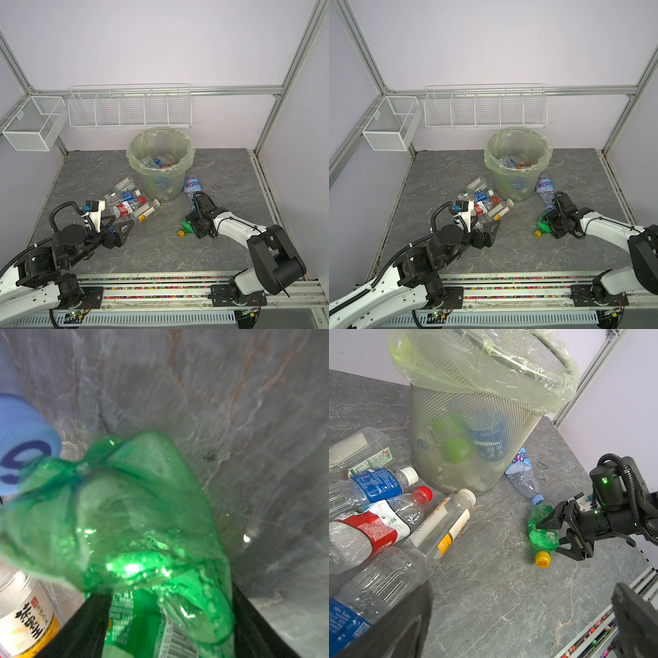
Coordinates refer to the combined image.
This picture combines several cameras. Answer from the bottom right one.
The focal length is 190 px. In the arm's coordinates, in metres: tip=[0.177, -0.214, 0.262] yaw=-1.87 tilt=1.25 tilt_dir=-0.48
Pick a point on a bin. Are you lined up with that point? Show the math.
Bin: at (464, 442)
Where the gripper would land if lowered straight down: (431, 646)
Gap right in the picture ≈ -0.040 m, after correcting for the viewing angle (in raw pixels, the point is right of the landing spot)
Gap up in the picture ≈ 0.235 m
Picture right, in the arm's axes = (cos(yaw), sin(yaw)) = (cos(-1.87), sin(-1.87)) = (-0.295, -0.956)
Picture up, in the arm's axes = (-sin(yaw), cos(yaw)) = (0.956, -0.295)
Move = gap right × picture right + gap up × picture up = -0.040 × (-0.295, -0.956) + 0.235 × (0.956, -0.295) = (0.236, -0.031) m
Target = tip + move = (0.177, -0.214) + (0.236, -0.031) = (0.413, -0.245) m
Distance to move = √(0.236² + (-0.031)²) = 0.238 m
Lined up (within 0.02 m)? 0.238 ≥ 0.02, so no
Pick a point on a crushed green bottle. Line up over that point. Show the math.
Crushed green bottle: at (541, 534)
Where the gripper would land if lowered straight down: (431, 646)
Gap right in the picture ≈ 0.171 m
Gap up in the picture ≈ 0.183 m
Picture right, in the arm's axes = (cos(yaw), sin(yaw)) = (cos(-1.87), sin(-1.87)) = (-0.295, -0.956)
Picture up, in the arm's axes = (-sin(yaw), cos(yaw)) = (0.956, -0.295)
Move = gap right × picture right + gap up × picture up = 0.171 × (-0.295, -0.956) + 0.183 × (0.956, -0.295) = (0.125, -0.217) m
Target = tip + move = (0.177, -0.214) + (0.125, -0.217) = (0.302, -0.431) m
Distance to move = √(0.125² + (-0.217)²) = 0.250 m
Already lined up (within 0.02 m)? 0.250 ≥ 0.02, so no
